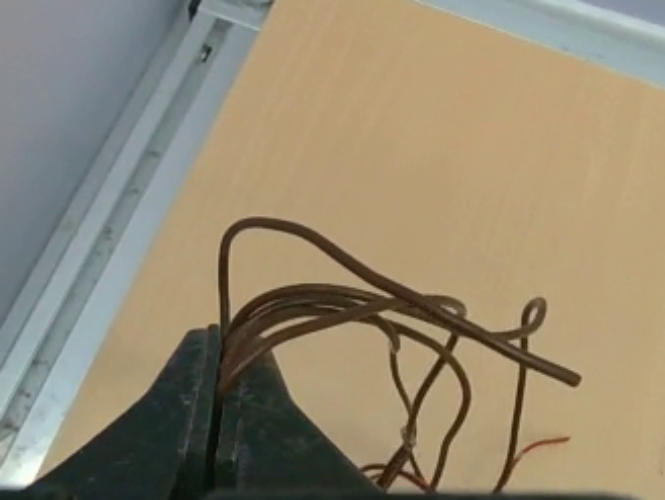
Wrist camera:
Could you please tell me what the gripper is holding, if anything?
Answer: The gripper is holding a bunch of brown, wire-like strands between its dark jaws.
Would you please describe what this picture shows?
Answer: The picture shows dark gripper jaws with a bunch of bent, brown, wire-like strands over a light tan surface, which has pale metal rails along its edges.
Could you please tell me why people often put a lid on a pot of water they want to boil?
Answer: A lid keeps heat and steam in, so the water boils faster.
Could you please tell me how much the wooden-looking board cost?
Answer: I'm sorry, but the photo can't tell me what the board cost.
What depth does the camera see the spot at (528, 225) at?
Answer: around 34.2cm
